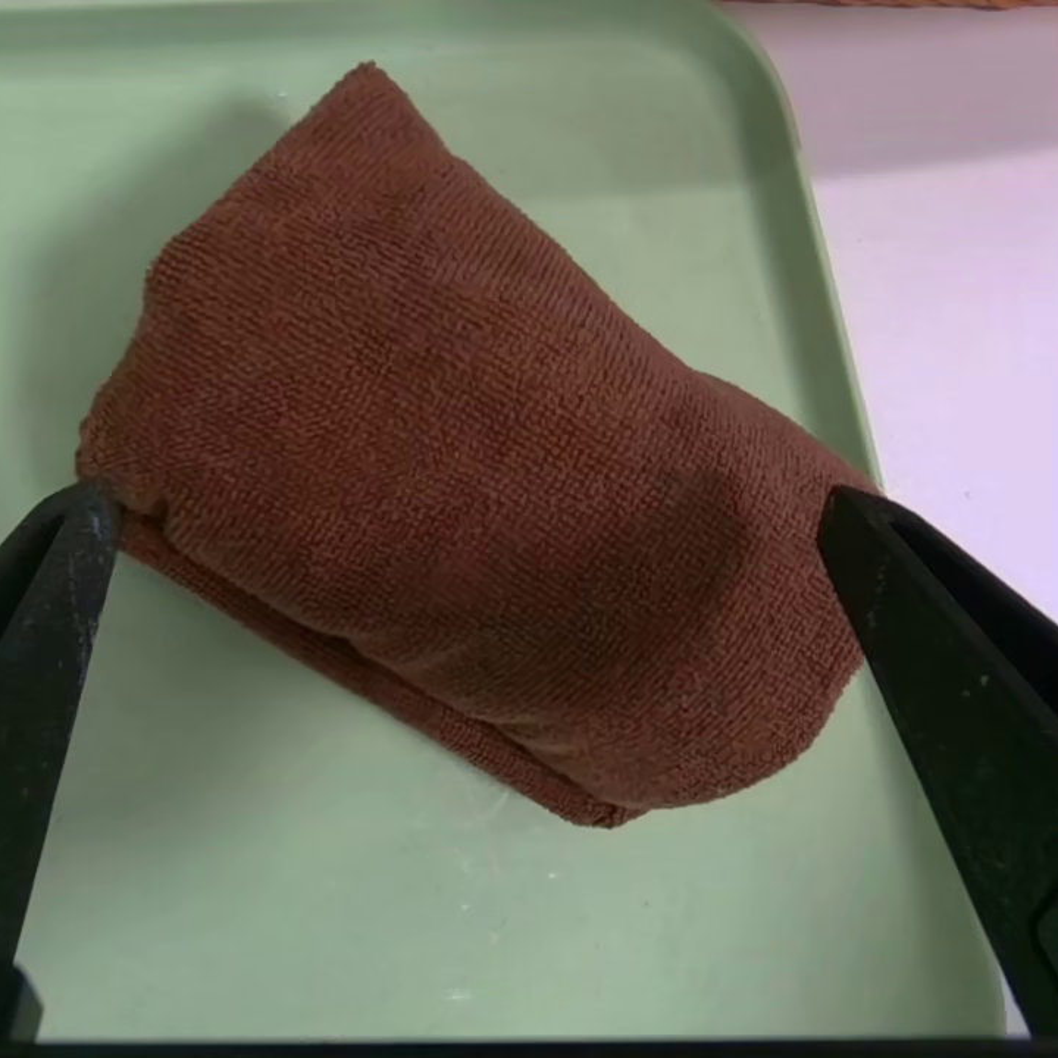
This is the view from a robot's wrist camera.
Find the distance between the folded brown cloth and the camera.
Relative to the camera, the folded brown cloth sits at a depth of 5.3 in.
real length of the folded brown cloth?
Based on the photo, the length of the folded brown cloth is estimated at 4.9 in.
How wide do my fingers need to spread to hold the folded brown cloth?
The folded brown cloth has a width of 3.2 in.
